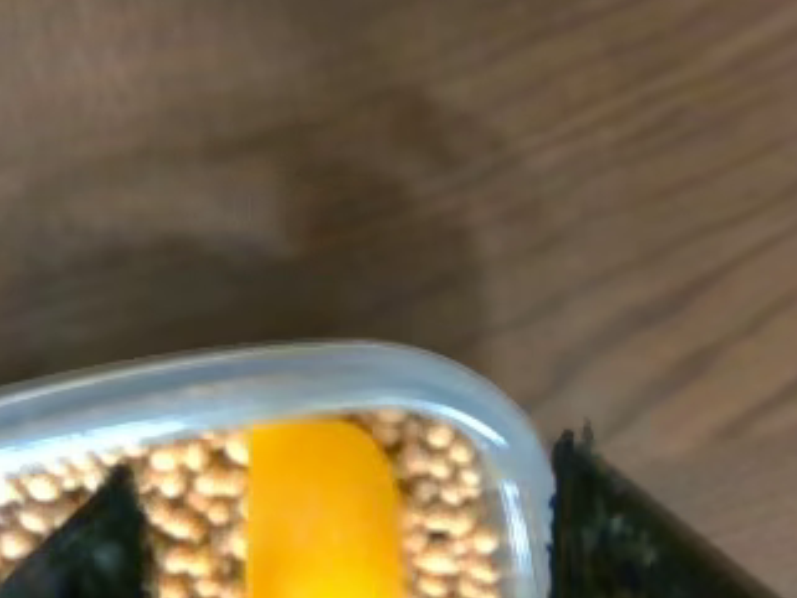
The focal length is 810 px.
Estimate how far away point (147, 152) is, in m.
0.208
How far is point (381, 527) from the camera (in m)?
0.159
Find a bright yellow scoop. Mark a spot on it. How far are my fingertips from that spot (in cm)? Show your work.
Where the fingertips would meet: pixel (323, 542), depth ≈ 9.5 cm
Bright yellow scoop: pixel (324, 569), depth ≈ 15.4 cm
Ahead = object depth − fingertip depth = 15.4 − 9.5 = 5.9 cm
Right of the fingertips ≈ 0.0 cm
Down from the fingertips ≈ 2.7 cm
Distance = √(ahead² + right² + down²) = √(5.9² + 0.0² + 2.7²) = 6.5 cm
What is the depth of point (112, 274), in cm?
21.0
